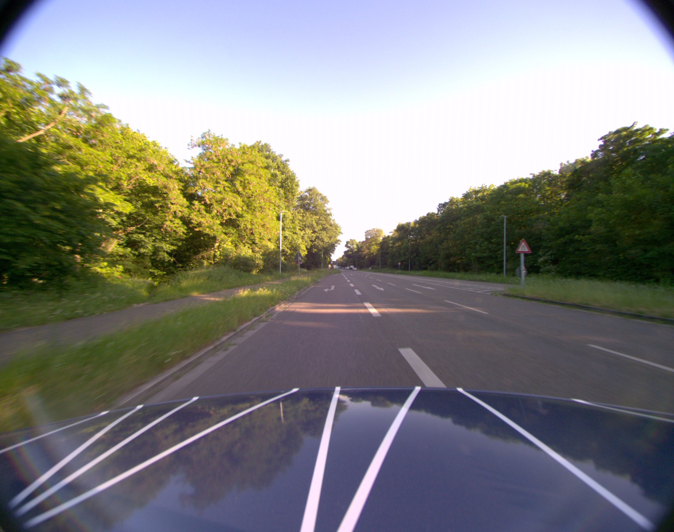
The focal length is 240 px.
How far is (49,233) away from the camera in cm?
633

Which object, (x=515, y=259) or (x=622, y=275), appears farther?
(x=515, y=259)

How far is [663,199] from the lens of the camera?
56.0 ft

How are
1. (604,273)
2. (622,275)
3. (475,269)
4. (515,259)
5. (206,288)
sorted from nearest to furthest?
(206,288)
(622,275)
(604,273)
(515,259)
(475,269)

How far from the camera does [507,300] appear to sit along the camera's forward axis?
37.0 feet

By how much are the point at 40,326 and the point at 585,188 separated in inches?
1721

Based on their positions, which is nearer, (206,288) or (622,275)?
(206,288)

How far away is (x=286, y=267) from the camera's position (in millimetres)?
34977

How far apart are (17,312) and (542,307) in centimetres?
1639

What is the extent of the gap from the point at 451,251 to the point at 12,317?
47.5m

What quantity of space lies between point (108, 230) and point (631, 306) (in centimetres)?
1879

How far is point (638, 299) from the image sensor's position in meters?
7.65

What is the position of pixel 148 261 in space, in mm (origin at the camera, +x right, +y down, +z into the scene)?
(-17093, -645, 21334)

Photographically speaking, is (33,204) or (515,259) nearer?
(33,204)

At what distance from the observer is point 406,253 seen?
223ft

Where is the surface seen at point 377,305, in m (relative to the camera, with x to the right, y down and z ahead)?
(1.74, 1.62, 10.49)

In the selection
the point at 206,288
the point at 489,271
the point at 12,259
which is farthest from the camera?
the point at 489,271

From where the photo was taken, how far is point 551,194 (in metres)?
36.0

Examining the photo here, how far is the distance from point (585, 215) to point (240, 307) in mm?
32888

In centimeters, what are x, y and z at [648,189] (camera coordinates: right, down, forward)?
(2813, -721, 2150)

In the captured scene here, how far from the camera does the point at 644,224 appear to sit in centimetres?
1823

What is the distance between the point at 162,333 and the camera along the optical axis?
4.39 meters

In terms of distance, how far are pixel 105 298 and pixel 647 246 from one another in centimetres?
3358
